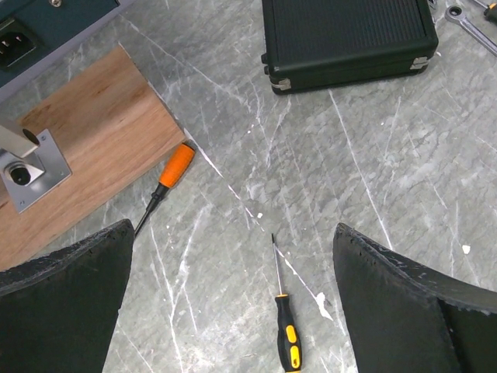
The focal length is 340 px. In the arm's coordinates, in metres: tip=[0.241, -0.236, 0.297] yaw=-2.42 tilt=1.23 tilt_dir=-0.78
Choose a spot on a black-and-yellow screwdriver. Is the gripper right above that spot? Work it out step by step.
Black-and-yellow screwdriver: pixel (290, 351)
Spot straight below the gripper: (280, 278)
Gap right in the picture ≈ 0.011 m
Gap up in the picture ≈ -0.080 m
Picture right, in the arm's axes = (cos(yaw), sin(yaw)) = (cos(-2.42), sin(-2.42)) = (-0.751, -0.661)
Picture up, in the arm's axes = (-sin(yaw), cos(yaw)) = (0.661, -0.751)
Move = gap right × picture right + gap up × picture up = 0.011 × (-0.751, -0.661) + (-0.080) × (0.661, -0.751) = (-0.061, 0.053) m
Target = tip + move = (0.241, -0.236) + (-0.061, 0.053) = (0.180, -0.183) m
Distance to move = √((-0.061)² + 0.053²) = 0.081 m
Lined up (within 0.02 m)? 0.081 ≥ 0.02, so no
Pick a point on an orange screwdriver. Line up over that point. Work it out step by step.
Orange screwdriver: pixel (182, 155)
Spot straight below the gripper: (280, 278)
Gap right in the picture ≈ -0.129 m
Gap up in the picture ≈ 0.160 m
Picture right, in the arm's axes = (cos(yaw), sin(yaw)) = (cos(-2.42), sin(-2.42)) = (-0.751, -0.661)
Picture up, in the arm's axes = (-sin(yaw), cos(yaw)) = (0.661, -0.751)
Move = gap right × picture right + gap up × picture up = -0.129 × (-0.751, -0.661) + 0.160 × (0.661, -0.751) = (0.203, -0.035) m
Target = tip + move = (0.241, -0.236) + (0.203, -0.035) = (0.444, -0.271) m
Distance to move = √(0.203² + (-0.035)²) = 0.206 m
Already lined up (within 0.02 m)? 0.206 ≥ 0.02, so no
